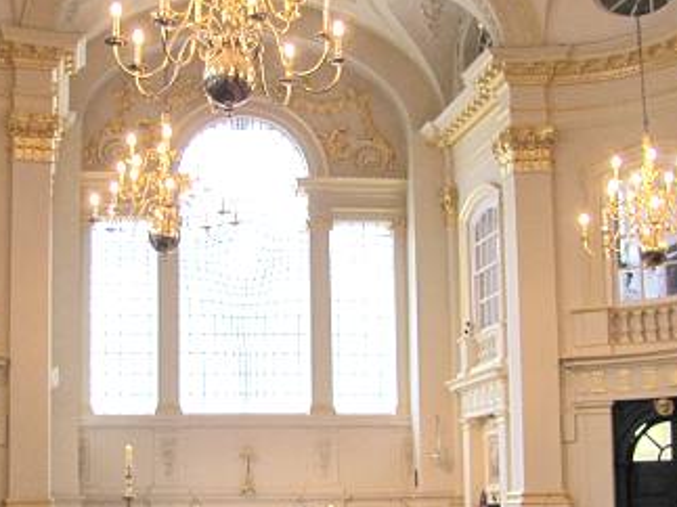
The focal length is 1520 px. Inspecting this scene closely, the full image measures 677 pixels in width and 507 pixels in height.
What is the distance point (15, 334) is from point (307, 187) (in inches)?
321

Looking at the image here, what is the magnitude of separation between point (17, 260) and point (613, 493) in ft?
27.7

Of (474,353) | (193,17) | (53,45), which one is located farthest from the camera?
(474,353)

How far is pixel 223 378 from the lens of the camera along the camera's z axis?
2572 cm

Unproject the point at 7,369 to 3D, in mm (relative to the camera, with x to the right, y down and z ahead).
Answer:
(-4227, 1485, 19308)

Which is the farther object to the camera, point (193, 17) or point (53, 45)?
point (53, 45)

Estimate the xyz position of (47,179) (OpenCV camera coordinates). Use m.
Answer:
(-3.83, -0.98, 19.89)

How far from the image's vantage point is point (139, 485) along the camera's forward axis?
80.7 ft

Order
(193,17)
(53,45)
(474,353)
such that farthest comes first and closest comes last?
(474,353) > (53,45) > (193,17)

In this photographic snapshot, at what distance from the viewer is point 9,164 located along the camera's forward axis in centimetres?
1977

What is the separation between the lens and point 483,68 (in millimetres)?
22331

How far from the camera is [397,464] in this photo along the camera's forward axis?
25722mm

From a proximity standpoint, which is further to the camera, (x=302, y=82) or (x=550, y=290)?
(x=302, y=82)

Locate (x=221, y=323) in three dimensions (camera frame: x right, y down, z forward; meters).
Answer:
(-2.00, 1.19, 25.86)

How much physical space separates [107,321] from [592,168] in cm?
870

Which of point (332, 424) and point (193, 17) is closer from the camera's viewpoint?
point (193, 17)

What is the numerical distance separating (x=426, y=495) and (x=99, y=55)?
9.14 metres

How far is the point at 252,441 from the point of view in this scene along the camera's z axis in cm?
2525

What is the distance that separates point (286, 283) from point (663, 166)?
791cm

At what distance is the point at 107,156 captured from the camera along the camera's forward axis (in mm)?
25540

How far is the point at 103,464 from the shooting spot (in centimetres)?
2454

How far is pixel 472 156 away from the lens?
24.5 meters

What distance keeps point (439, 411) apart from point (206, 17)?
51.3ft
